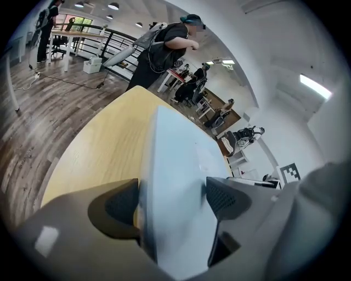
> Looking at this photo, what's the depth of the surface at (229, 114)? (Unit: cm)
293.7 cm
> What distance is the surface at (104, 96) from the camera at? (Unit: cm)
101.2 cm
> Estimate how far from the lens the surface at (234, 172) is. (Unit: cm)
225.9 cm
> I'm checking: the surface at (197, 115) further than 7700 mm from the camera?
no
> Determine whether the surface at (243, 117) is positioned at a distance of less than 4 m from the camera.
yes
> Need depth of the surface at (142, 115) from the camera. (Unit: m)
0.203 m
